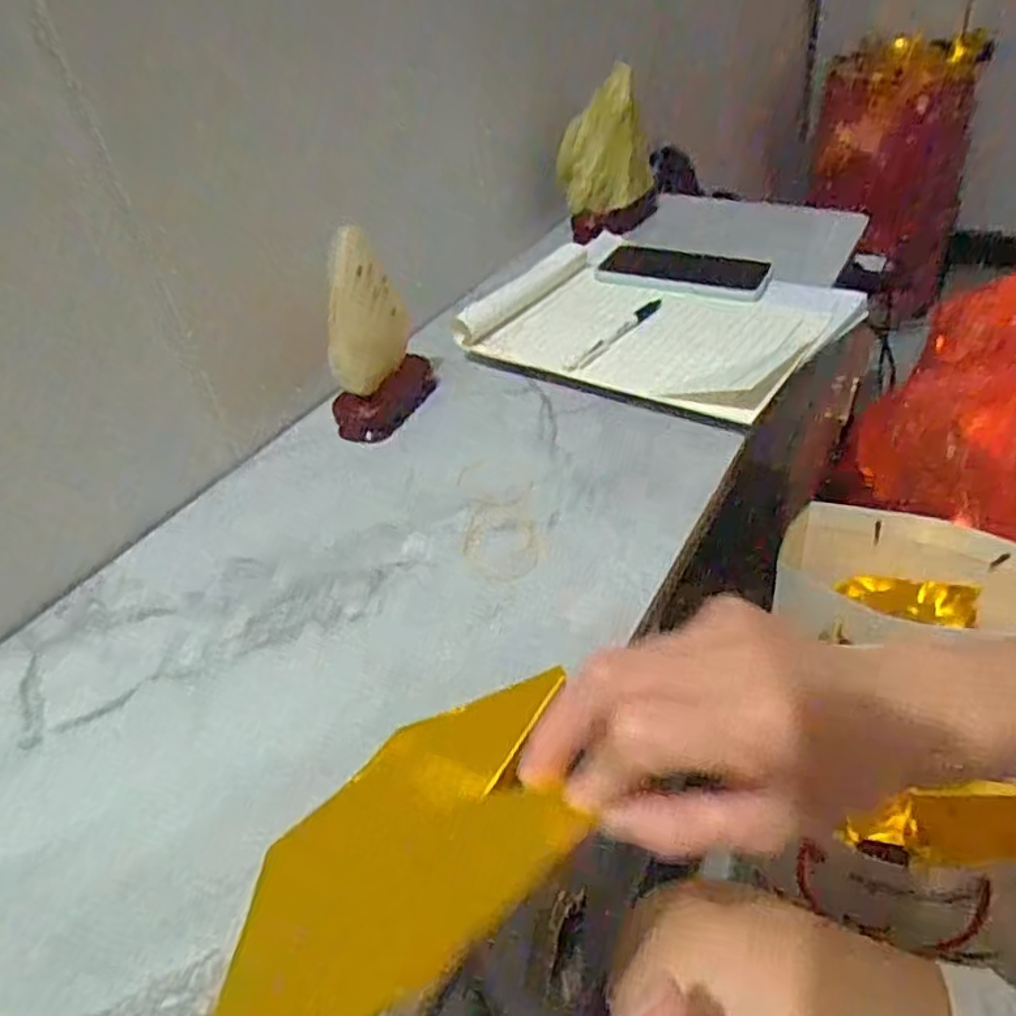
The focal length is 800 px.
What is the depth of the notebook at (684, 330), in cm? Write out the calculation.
Endpoints: (453, 325), (865, 301)
Physical span ≈ 35.9 cm
Apparent span = √((865 − 453)² + (325 − 301)²) = 413 px
Depth = focal length × physical span / apparent span = 800 × 35.9 / 413 = 69.5 cm
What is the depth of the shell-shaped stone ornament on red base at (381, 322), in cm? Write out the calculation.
Endpoints: (357, 227), (376, 443)
Physical span ≈ 16.2 cm
Apparent span = √((376 − 357)² + (443 − 227)²) = 217 px
Depth = focal length × physical span / apparent span = 800 × 16.2 / 217 = 59.7 cm
